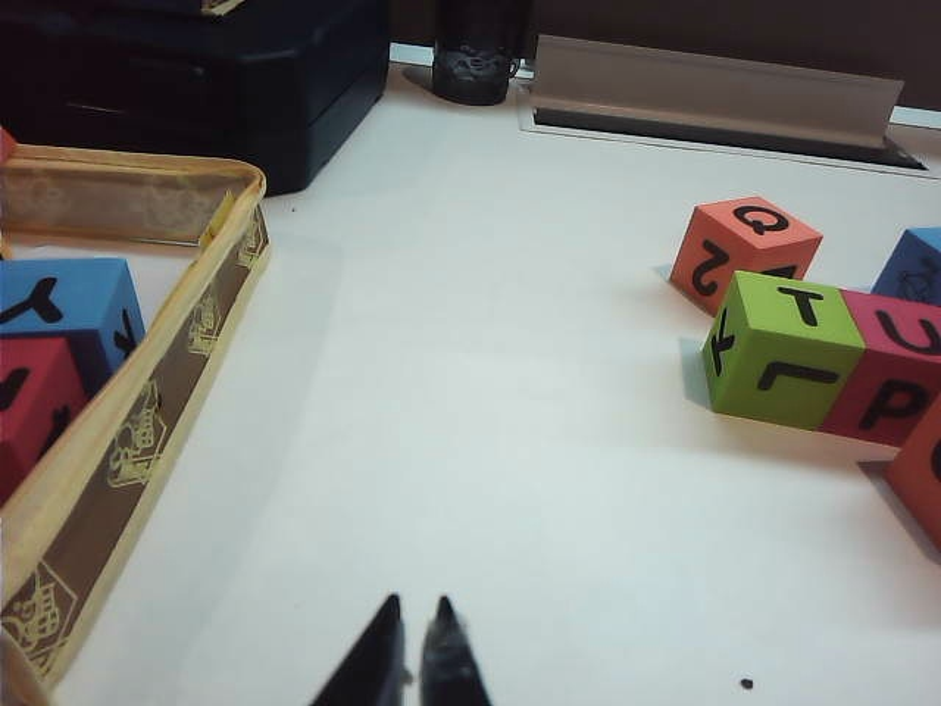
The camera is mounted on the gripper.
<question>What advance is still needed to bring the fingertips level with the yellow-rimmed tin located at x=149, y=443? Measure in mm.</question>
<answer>132</answer>
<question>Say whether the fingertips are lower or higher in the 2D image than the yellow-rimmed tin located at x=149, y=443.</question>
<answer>lower</answer>
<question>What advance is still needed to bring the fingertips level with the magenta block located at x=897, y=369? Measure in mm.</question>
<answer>187</answer>
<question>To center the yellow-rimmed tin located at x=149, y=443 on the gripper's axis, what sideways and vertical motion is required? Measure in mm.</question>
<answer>114 left, 67 down</answer>
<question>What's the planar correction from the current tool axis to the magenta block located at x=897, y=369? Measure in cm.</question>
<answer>18.6 right, 6.7 down</answer>
